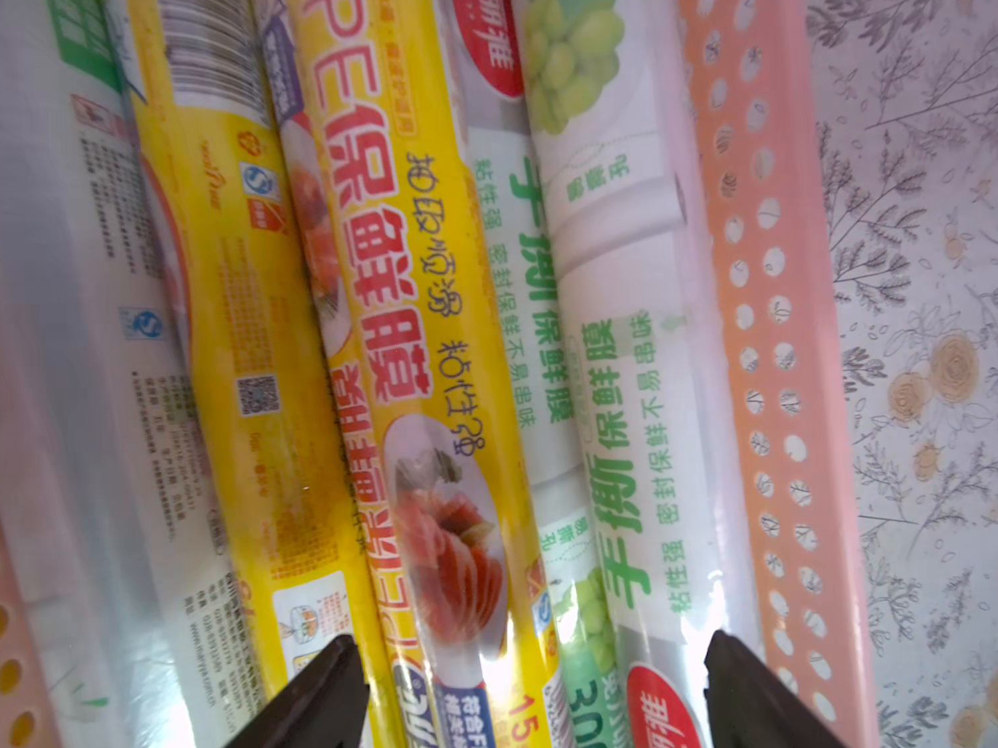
> A crop window starts centred on the image; to bring it closer to the white plastic wrap roll @ column 31, row 193, should it slide right or left?
left
> To move the white plastic wrap roll @ column 31, row 193 onto the spot of the outer yellow roll @ column 181, row 26 by the shortest path, which way does it go in the image, right or left?
right
> If the picture were mirrored top-to-bottom, would the outer yellow roll @ column 181, row 26 then sit nearer the bottom edge than the white plastic wrap roll @ column 31, row 193?
yes
> Does a band rising from the image's bottom edge touch the outer yellow roll @ column 181, row 26 before it touches the white plastic wrap roll @ column 31, row 193?
no
> Would nudging the outer yellow roll @ column 181, row 26 a little to the right in the camera's view make the gap between the outer yellow roll @ column 181, row 26 and the gripper smaller or larger?
smaller
